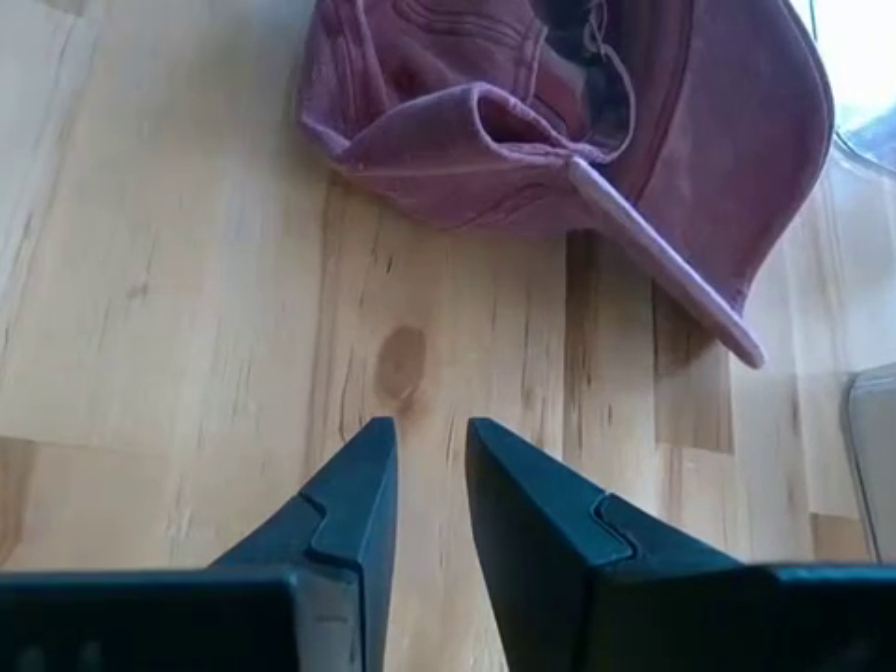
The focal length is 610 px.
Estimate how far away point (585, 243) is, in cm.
24.1
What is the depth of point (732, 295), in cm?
24.4
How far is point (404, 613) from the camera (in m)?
0.178
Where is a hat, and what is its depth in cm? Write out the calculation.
Position in the image: (618, 118)
Edges: (308, 43), (805, 194)
Apparent size = sqrt((805 - 308)^2 + (194 - 43)^2) = 519 px
True size ≈ 18.9 cm
Distance from the camera = focal length * true size / apparent size = 610 * 18.9 / 519 = 22.2 cm
